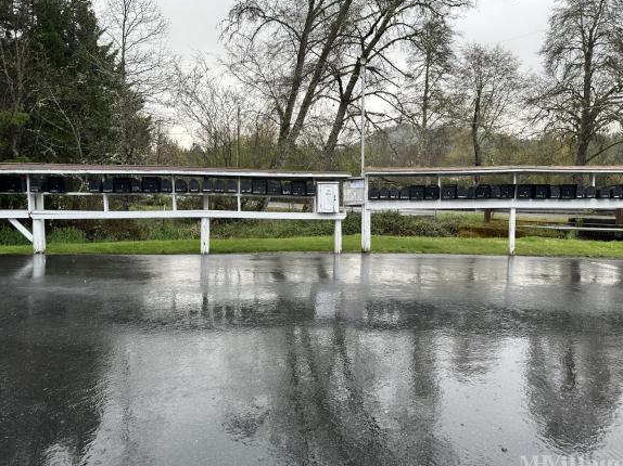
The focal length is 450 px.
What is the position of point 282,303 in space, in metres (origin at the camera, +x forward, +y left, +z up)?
(7.41, 0.47, -1.16)

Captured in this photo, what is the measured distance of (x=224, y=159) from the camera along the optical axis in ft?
82.8

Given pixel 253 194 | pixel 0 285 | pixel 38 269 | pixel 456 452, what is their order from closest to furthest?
pixel 456 452 < pixel 0 285 < pixel 38 269 < pixel 253 194

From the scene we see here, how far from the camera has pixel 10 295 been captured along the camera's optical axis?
788cm

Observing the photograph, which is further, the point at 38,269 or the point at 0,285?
the point at 38,269

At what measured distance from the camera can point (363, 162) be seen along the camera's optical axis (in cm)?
1530

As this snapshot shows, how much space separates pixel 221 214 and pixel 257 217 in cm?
108

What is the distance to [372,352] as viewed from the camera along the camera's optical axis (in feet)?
16.7

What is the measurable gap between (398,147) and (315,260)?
58.4 ft

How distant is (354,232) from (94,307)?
1485 centimetres

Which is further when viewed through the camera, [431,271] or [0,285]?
[431,271]

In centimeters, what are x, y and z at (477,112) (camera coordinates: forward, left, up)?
(2865, -1041, 762)

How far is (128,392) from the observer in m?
3.99

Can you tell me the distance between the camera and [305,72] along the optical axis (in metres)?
22.5

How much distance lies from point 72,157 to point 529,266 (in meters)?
22.2

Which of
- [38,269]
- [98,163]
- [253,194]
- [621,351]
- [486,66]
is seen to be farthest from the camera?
[486,66]

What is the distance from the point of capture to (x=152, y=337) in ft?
18.3

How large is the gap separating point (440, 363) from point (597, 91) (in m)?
27.3

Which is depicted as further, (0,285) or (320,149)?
(320,149)

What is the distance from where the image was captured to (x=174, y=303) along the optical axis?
289 inches

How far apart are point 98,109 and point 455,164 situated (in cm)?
3190

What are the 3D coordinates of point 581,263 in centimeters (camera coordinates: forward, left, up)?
(1264, -747, -86)

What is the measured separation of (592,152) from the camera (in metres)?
35.9
